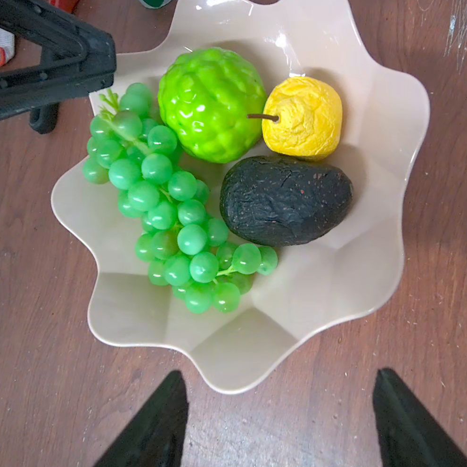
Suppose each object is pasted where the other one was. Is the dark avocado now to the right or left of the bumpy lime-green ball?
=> Left
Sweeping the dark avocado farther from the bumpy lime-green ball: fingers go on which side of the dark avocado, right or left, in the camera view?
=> Left
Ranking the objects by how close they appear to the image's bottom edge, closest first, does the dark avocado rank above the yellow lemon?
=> Yes
